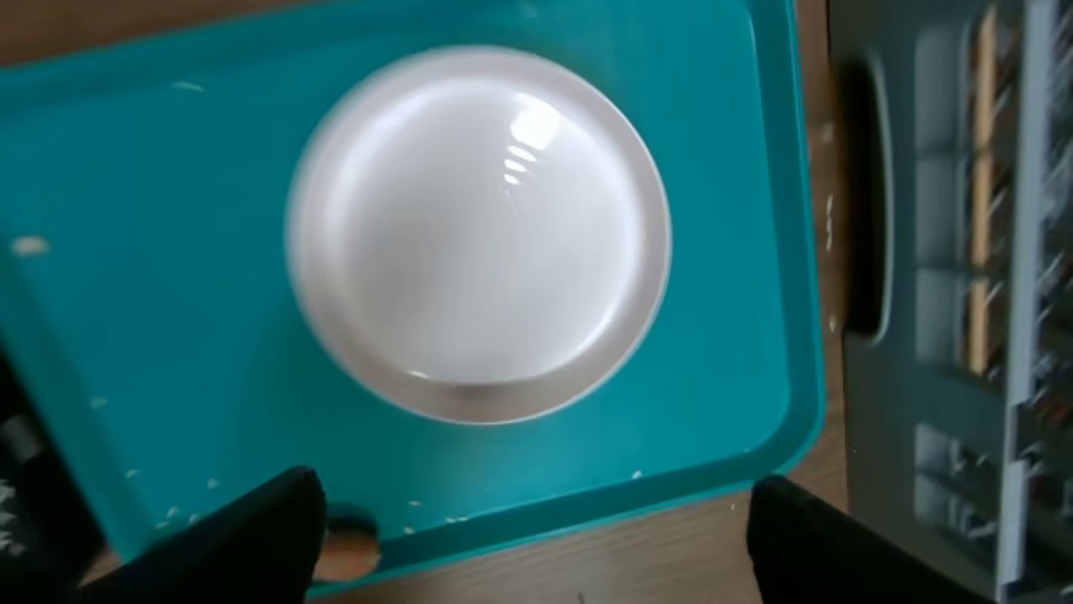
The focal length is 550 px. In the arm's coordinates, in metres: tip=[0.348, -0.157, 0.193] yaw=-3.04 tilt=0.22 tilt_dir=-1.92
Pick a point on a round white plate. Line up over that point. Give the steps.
Round white plate: pixel (478, 220)
Spot straight below the gripper: (499, 268)
Offset right in the picture ≈ -0.010 m
Offset up in the picture ≈ 0.025 m
Picture right, in the arm's axes = (cos(yaw), sin(yaw)) = (cos(-3.04), sin(-3.04)) = (-0.995, -0.101)
Picture up, in the arm's axes = (-sin(yaw), cos(yaw)) = (0.101, -0.995)
Move = offset right × picture right + offset up × picture up = -0.010 × (-0.995, -0.101) + 0.025 × (0.101, -0.995) = (0.012, -0.024) m
New position = tip + move = (0.348, -0.157) + (0.012, -0.024) = (0.360, -0.181) m
Length of the move = √(0.012² + (-0.024)²) = 0.027 m
Already lined up (within 0.02 m)? 0.027 ≥ 0.02, so no
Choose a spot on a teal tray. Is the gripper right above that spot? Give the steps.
Teal tray: pixel (191, 393)
Spot straight below the gripper: (499, 268)
Offset right in the picture ≈ -0.168 m
Offset up in the picture ≈ -0.069 m
Picture right, in the arm's axes = (cos(yaw), sin(yaw)) = (cos(-3.04), sin(-3.04)) = (-0.995, -0.101)
Picture up, in the arm's axes = (-sin(yaw), cos(yaw)) = (0.101, -0.995)
Move = offset right × picture right + offset up × picture up = -0.168 × (-0.995, -0.101) + (-0.069) × (0.101, -0.995) = (0.160, 0.086) m
New position = tip + move = (0.348, -0.157) + (0.160, 0.086) = (0.508, -0.071) m
Length of the move = √(0.160² + 0.086²) = 0.182 m
Lined up (within 0.02 m)? 0.182 ≥ 0.02, so no
